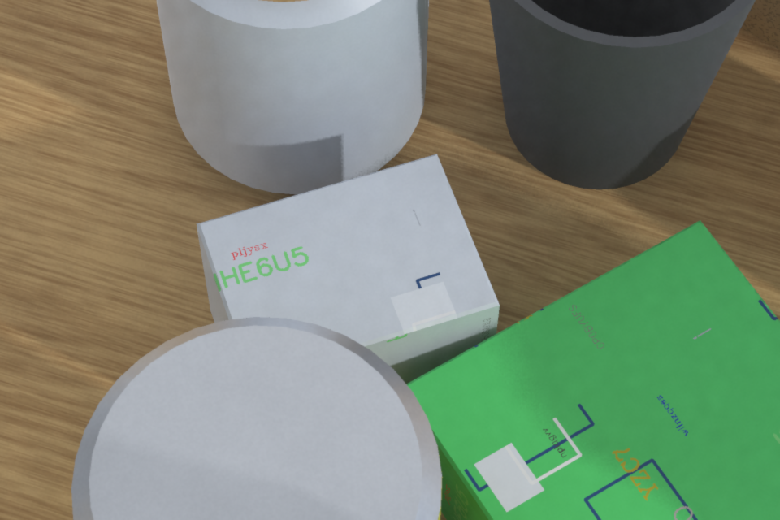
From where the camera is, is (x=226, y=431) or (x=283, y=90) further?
(x=283, y=90)

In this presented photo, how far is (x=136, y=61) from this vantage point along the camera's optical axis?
0.574 meters

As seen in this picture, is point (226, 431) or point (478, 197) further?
point (478, 197)

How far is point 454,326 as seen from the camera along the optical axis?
48.5 centimetres

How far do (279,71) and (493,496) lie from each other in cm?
11.7

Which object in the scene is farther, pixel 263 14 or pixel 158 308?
pixel 158 308

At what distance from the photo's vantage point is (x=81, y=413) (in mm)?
522

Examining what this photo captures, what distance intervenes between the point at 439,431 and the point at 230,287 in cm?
6.2

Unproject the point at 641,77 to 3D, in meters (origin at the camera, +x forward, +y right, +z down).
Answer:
(0.490, 0.062, -0.045)

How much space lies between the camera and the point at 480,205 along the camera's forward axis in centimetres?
55.2

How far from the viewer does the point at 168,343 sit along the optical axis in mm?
412

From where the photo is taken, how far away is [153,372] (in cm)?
40.6

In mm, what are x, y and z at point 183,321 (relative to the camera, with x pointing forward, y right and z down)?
(534, -55, 16)

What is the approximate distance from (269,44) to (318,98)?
0.089 ft

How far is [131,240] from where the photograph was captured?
1.792 feet

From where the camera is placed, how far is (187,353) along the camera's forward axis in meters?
0.408

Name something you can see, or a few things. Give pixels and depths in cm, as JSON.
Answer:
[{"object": "box", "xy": [359, 266], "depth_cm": 48.7}]

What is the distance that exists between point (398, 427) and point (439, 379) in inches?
3.36
